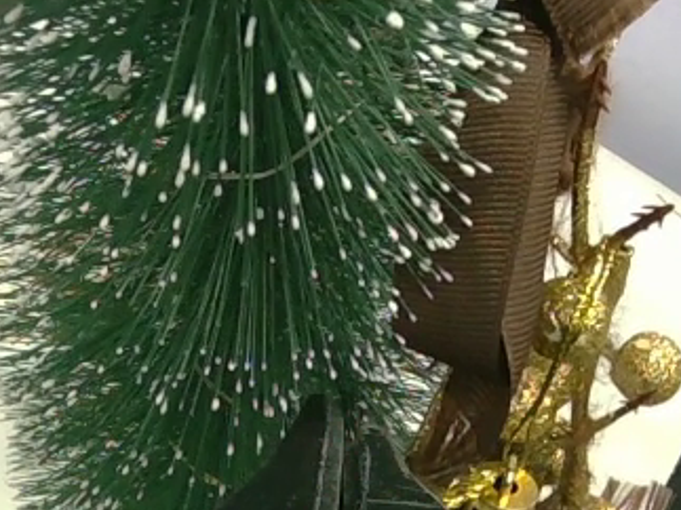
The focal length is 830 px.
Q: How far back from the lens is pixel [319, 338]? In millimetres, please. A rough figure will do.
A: 137 mm, roughly.
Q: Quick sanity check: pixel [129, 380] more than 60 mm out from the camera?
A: Yes
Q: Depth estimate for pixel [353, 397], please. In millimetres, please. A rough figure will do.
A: The camera is 140 mm from pixel [353, 397].
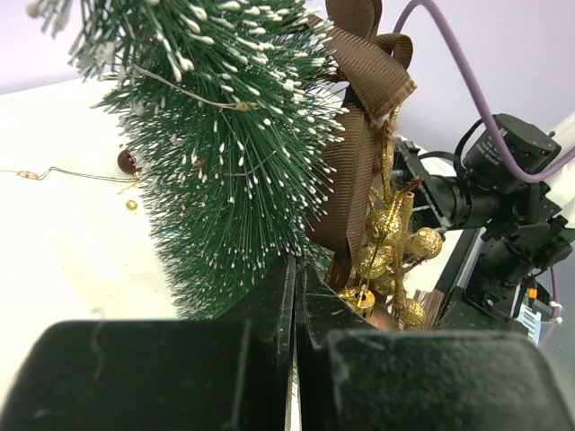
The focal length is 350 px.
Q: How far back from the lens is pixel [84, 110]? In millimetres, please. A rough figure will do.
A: 578 mm, roughly.
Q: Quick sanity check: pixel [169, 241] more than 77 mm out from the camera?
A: Yes
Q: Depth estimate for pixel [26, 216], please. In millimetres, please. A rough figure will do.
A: The camera is 417 mm from pixel [26, 216].
